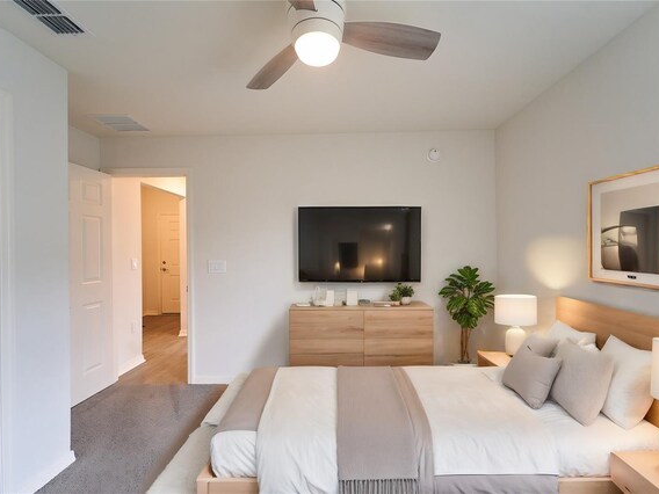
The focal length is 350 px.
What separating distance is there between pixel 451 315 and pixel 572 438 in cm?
202

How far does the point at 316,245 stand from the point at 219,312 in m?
1.29

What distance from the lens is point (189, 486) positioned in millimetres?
1833

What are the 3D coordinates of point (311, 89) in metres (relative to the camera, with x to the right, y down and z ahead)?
(-0.14, -1.23, 2.75)

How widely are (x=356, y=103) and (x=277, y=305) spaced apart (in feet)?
7.23

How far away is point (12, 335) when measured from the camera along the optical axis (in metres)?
2.02

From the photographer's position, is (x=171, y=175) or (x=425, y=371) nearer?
(x=425, y=371)

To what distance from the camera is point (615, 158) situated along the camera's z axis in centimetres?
207

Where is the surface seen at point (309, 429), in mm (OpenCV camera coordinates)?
(-97, 887, 1710)

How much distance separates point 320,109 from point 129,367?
3671 mm

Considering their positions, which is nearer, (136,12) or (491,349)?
(136,12)

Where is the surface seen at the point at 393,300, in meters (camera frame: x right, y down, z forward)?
(0.68, 0.57, 3.67)

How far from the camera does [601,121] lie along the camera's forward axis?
85.6 inches

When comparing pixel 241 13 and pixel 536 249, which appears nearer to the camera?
pixel 241 13

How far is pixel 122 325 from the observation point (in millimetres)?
4137

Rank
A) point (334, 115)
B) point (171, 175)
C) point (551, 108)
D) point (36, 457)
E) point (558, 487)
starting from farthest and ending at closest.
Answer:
point (171, 175)
point (334, 115)
point (551, 108)
point (36, 457)
point (558, 487)

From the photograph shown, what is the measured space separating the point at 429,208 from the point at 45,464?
3.72 meters

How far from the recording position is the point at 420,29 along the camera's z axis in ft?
5.09

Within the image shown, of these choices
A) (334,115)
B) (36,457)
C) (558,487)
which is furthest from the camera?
(334,115)

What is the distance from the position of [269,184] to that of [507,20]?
2.62 meters

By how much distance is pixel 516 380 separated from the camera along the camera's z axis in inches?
80.7

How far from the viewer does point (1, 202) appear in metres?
1.99

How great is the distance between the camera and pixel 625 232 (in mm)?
1983
